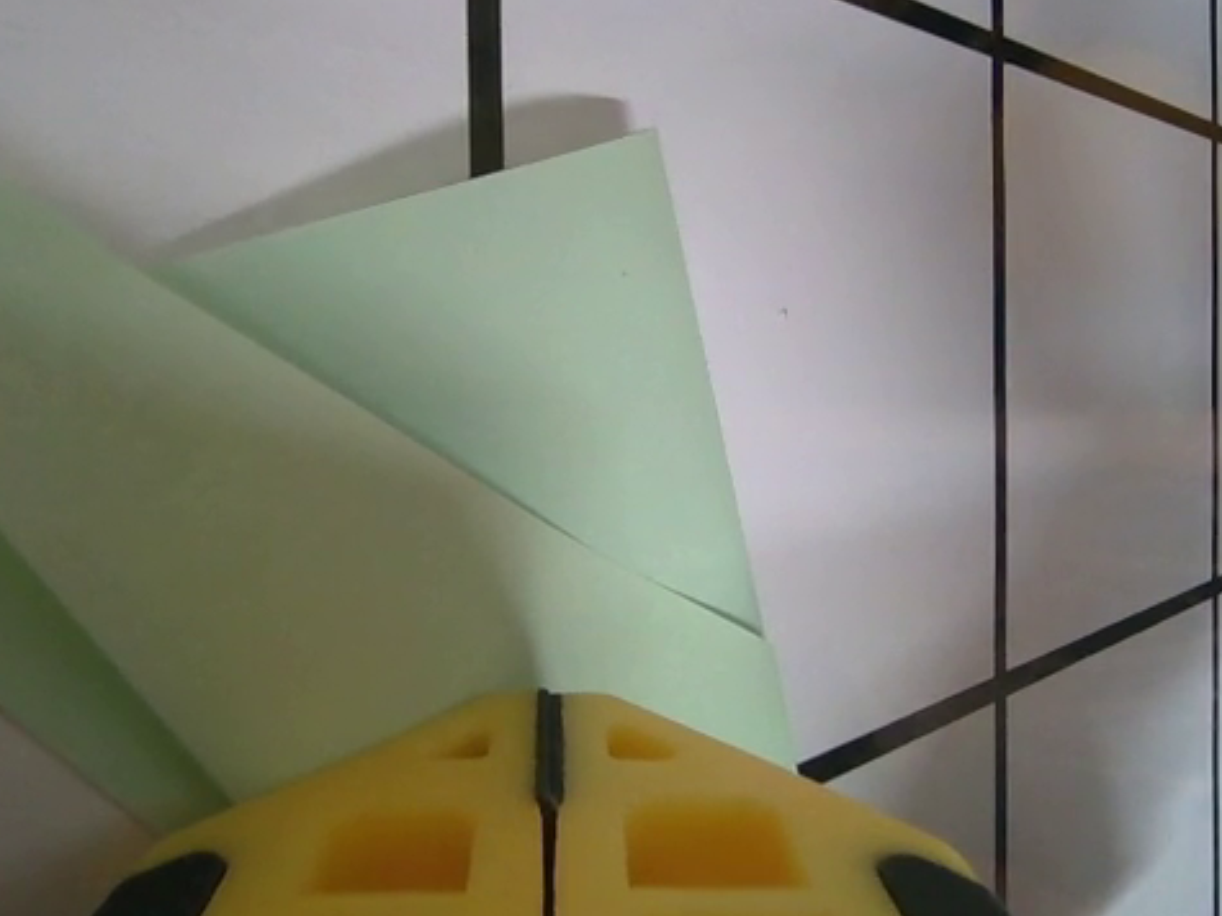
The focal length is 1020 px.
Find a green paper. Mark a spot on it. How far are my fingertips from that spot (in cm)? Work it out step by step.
Where the fingertips would meet: pixel (550, 742), depth ≈ 9.4 cm
Green paper: pixel (302, 585), depth ≈ 8.1 cm
Ahead = object depth - fingertip depth = 8.1 - 9.4 = -1.3 cm
Right of the fingertips ≈ -2.0 cm
Down from the fingertips ≈ -1.7 cm
Total distance = √(ahead² + right² + down²) = √((-1.3)² + (-2.0)² + (-1.7)²) = 2.9 cm
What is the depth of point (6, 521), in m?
0.067
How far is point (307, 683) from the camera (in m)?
0.082
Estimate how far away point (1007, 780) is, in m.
0.161
